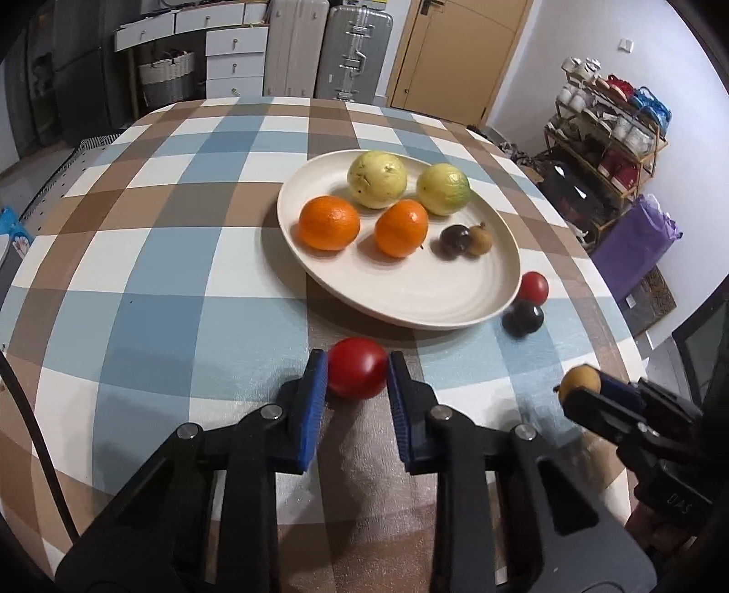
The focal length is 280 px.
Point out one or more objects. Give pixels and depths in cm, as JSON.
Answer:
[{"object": "red tomato", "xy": [356, 374], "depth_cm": 12.4}]

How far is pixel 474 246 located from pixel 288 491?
0.215 m

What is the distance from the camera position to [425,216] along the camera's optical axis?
185mm

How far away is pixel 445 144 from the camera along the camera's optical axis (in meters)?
0.402

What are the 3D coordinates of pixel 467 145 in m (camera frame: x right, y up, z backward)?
(0.199, 0.250, -0.431)

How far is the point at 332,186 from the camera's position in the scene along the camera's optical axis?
241mm

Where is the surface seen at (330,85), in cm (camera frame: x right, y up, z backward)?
(-15.2, 113.0, -129.2)

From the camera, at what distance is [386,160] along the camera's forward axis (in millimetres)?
203

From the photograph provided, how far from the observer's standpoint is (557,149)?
4.054ft

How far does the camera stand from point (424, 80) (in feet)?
5.632

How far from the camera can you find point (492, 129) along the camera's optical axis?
2019 millimetres

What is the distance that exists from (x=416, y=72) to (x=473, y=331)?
2248 mm

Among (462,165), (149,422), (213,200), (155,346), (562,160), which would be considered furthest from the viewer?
(562,160)

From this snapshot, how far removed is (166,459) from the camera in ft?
0.170

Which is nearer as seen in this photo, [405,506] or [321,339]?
[405,506]

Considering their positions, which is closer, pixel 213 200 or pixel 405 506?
pixel 405 506

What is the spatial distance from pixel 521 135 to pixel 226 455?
2468 mm

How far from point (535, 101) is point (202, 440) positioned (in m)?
2.479
